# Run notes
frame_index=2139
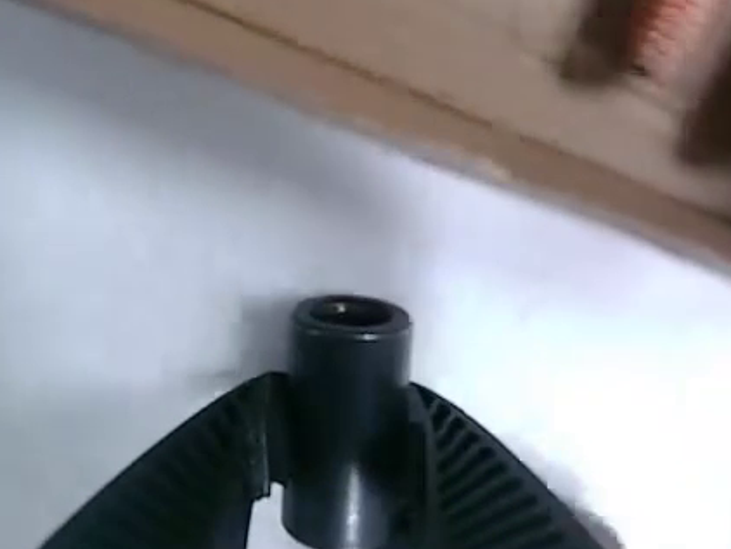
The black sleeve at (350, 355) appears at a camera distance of 115 mm.
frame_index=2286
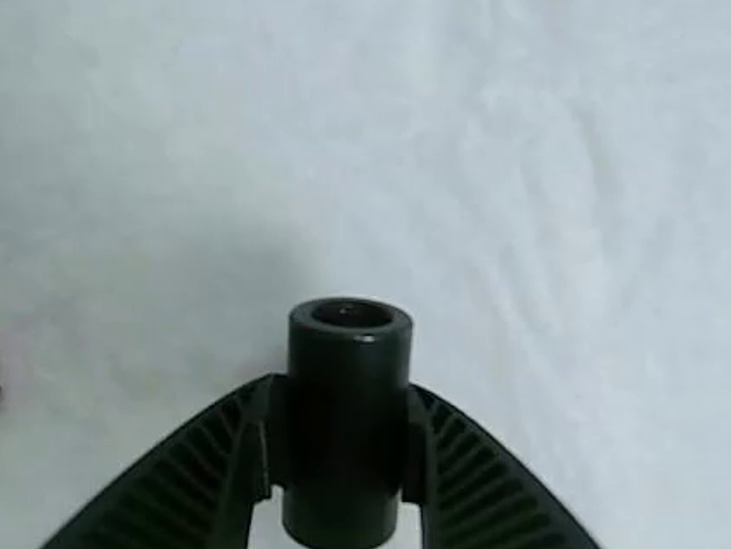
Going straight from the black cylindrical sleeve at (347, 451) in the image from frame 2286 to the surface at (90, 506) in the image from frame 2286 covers 41 mm.
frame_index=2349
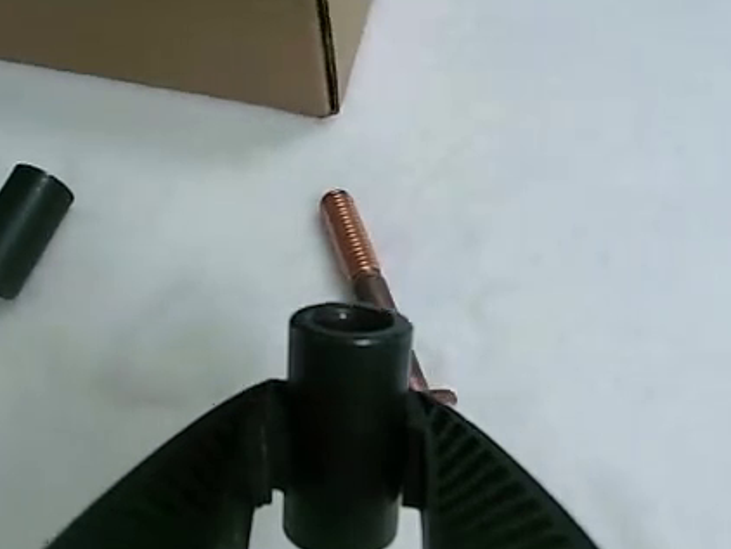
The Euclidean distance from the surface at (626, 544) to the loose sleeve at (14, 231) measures 176 mm.
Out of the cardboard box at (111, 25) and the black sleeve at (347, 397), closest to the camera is the black sleeve.
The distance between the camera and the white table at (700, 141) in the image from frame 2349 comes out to 230 mm.
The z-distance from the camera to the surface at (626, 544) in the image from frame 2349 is 185 mm.
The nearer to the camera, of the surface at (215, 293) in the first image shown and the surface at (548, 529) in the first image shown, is the surface at (548, 529) in the first image shown.
